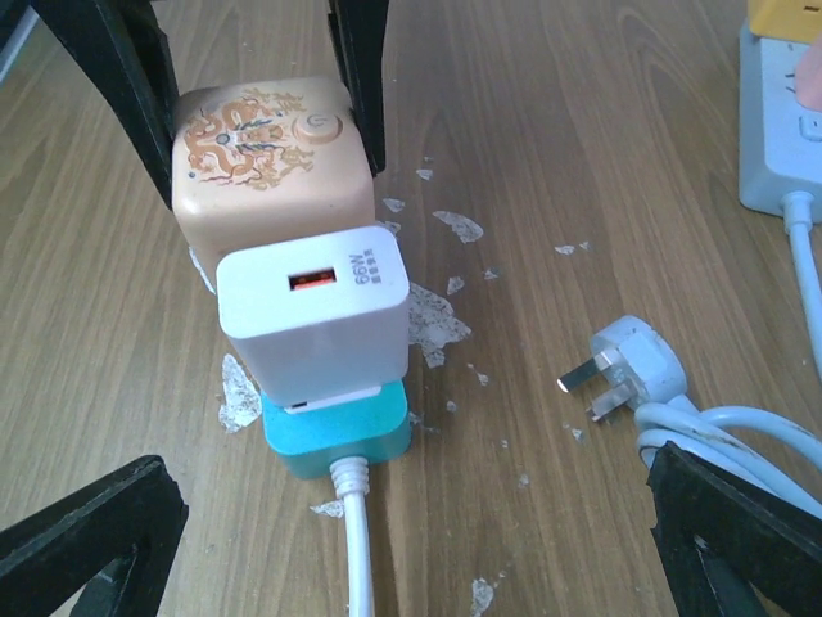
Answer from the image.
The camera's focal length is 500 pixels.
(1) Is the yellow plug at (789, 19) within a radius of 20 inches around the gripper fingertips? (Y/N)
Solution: Y.
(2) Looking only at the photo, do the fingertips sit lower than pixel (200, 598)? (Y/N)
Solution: N.
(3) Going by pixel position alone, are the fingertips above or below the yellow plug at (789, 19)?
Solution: Below.
